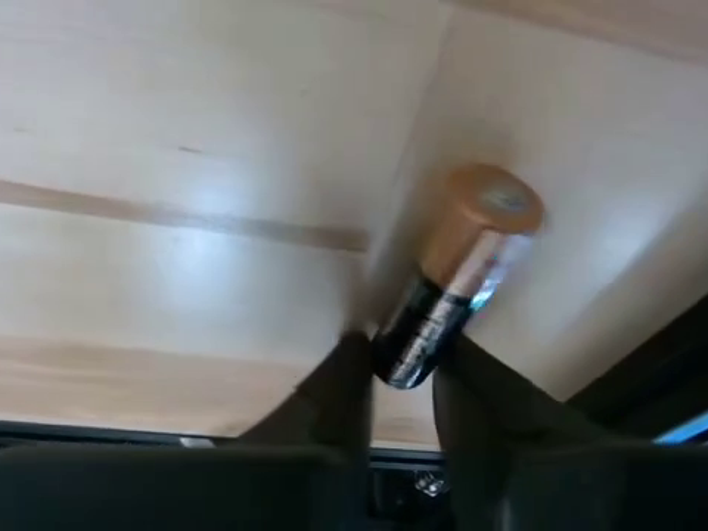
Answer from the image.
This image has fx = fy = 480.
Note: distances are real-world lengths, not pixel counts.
measured distance the point at x=230, y=335 to the point at x=382, y=207 ... 4.1 cm
depth reading for the point at x=101, y=247 ... 7.4 cm
the point at x=230, y=335 z distance from camera ... 9.3 cm
the point at x=649, y=241/the point at x=404, y=396 closer to camera ... the point at x=649, y=241
the point at x=300, y=242 camera depth ... 7.6 cm
